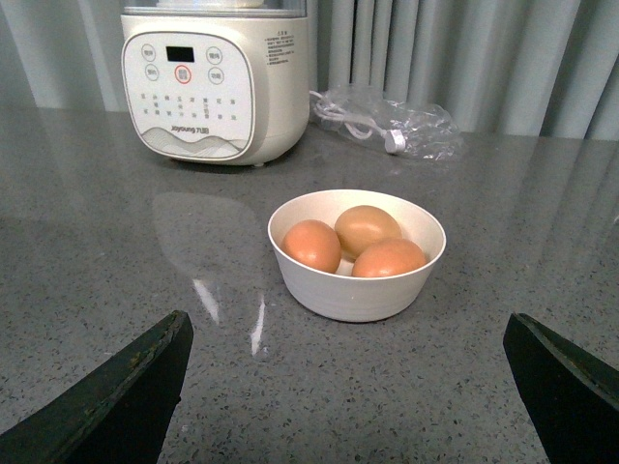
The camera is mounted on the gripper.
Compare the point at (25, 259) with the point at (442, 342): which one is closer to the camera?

point at (442, 342)

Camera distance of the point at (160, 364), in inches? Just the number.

3.2

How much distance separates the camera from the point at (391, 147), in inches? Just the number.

21.1

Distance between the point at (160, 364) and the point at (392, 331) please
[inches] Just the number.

7.4

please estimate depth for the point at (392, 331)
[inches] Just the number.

9.7

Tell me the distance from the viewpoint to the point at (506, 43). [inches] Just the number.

23.8

